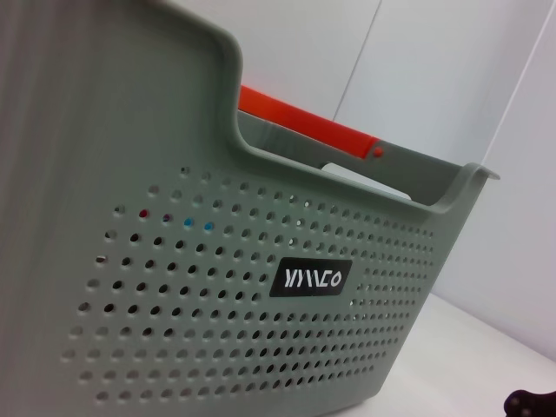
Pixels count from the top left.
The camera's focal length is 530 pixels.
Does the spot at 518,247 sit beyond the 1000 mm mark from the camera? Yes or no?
No.

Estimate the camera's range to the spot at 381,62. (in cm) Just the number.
63.5

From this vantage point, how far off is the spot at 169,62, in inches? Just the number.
7.3

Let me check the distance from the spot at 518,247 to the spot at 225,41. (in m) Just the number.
0.782

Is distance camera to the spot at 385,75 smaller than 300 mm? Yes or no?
No.

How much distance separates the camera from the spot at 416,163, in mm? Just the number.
448

